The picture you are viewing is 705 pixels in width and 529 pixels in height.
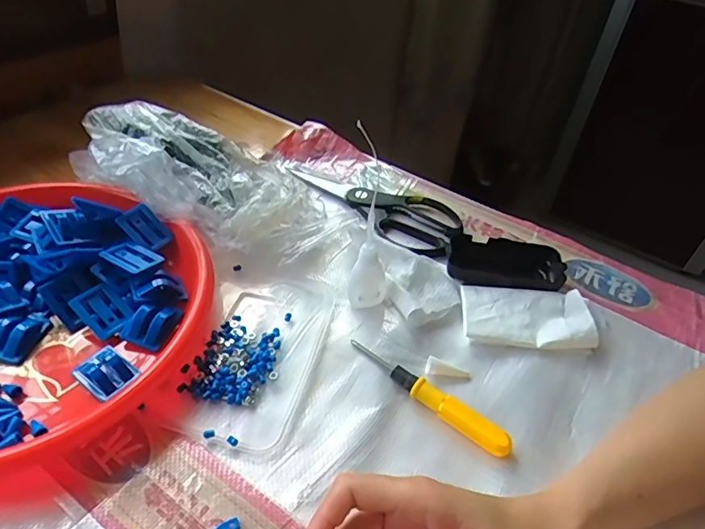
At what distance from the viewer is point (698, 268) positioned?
2.217m

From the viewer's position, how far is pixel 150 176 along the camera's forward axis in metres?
0.441

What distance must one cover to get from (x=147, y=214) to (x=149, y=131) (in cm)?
9.9

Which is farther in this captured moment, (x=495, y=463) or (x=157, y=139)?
(x=157, y=139)

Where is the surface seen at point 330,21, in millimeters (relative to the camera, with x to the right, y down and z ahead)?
(-70, -764, 1588)

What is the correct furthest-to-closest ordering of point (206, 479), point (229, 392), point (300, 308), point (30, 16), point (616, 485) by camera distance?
1. point (30, 16)
2. point (300, 308)
3. point (229, 392)
4. point (206, 479)
5. point (616, 485)

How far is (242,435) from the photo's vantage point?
36.8 centimetres

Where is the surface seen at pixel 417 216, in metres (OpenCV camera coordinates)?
(0.072, -0.053, 0.562)

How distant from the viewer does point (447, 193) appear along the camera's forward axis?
608 mm

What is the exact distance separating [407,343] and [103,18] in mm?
650

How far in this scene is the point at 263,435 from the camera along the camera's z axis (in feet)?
1.207

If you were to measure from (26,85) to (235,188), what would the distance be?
1.441 ft

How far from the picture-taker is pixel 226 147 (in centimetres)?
53.5

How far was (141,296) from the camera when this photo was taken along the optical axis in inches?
16.80

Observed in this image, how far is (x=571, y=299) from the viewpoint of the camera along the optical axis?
0.470 m

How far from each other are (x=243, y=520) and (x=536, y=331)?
284mm

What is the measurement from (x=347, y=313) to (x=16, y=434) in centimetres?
26.4

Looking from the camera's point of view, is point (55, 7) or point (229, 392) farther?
point (55, 7)

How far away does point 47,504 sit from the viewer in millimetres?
326

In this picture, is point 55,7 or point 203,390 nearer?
point 203,390

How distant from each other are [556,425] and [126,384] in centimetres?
33.3

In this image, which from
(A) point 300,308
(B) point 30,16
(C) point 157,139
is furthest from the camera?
(B) point 30,16

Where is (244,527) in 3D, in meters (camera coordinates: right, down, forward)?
(-0.069, 0.168, 0.322)
